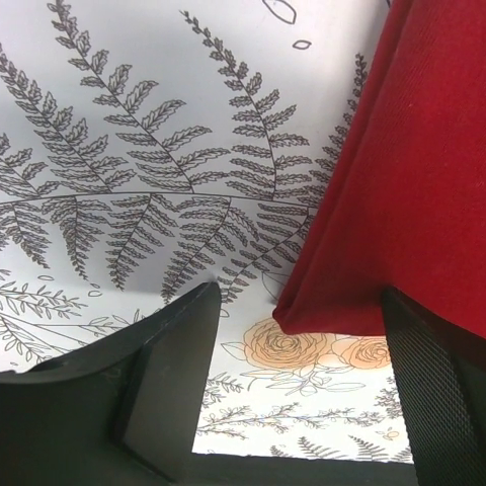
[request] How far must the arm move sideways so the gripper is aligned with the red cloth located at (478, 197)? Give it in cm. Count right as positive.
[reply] 5.7
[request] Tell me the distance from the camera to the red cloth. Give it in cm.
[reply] 12.4
